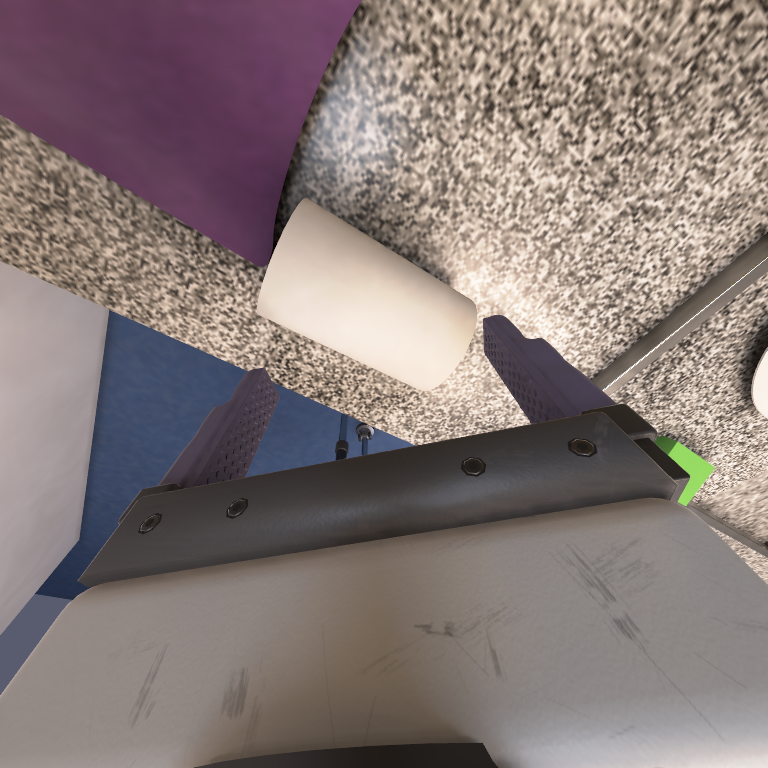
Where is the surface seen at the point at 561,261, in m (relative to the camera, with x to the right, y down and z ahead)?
(0.144, -0.100, 0.240)

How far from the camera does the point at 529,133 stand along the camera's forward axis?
19.4cm

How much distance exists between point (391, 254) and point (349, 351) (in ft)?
0.22

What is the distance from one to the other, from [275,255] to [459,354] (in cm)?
12.5

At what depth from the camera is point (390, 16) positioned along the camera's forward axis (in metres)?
0.16

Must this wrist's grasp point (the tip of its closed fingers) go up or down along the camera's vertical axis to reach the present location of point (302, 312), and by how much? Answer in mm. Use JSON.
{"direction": "up", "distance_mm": 31}

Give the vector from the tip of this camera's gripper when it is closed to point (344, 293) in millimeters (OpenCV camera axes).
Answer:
(-18, -40, 20)

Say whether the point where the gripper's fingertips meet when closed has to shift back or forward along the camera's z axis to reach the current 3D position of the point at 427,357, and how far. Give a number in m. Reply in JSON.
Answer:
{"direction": "forward", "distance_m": 0.043}

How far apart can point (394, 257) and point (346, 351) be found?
6.8 centimetres

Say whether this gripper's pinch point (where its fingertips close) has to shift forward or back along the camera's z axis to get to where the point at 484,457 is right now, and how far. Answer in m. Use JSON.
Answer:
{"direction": "back", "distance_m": 0.092}

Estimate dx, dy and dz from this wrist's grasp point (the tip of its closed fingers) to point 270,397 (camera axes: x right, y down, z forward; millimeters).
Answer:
(-53, 19, -2)

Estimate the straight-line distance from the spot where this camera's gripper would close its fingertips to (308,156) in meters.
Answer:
0.15

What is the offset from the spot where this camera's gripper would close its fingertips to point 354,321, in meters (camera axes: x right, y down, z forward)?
(-0.013, -0.026, 0.028)

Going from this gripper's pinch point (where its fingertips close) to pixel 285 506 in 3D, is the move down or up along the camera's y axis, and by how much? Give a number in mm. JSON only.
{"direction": "down", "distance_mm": 38}

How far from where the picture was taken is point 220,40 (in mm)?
152

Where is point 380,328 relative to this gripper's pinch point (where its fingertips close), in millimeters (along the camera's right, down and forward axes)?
(3, -22, 31)

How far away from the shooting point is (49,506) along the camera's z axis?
1.44 meters

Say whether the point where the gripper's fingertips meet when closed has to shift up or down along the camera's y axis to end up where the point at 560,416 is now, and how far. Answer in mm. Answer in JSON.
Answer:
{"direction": "down", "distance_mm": 22}

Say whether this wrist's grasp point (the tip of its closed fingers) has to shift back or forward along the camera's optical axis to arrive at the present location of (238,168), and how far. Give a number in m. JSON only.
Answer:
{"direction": "forward", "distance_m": 0.032}

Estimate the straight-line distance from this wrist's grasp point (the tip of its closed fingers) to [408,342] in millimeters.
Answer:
44
